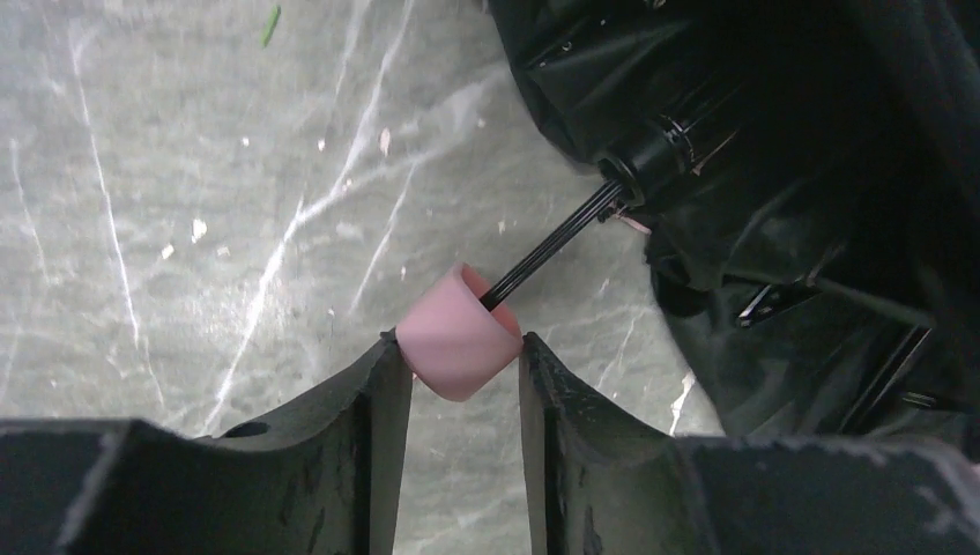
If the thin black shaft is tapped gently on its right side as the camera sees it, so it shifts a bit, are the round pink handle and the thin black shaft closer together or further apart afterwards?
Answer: closer together
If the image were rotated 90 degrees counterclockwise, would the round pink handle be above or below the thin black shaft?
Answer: below
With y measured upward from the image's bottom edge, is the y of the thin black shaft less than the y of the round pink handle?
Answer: no
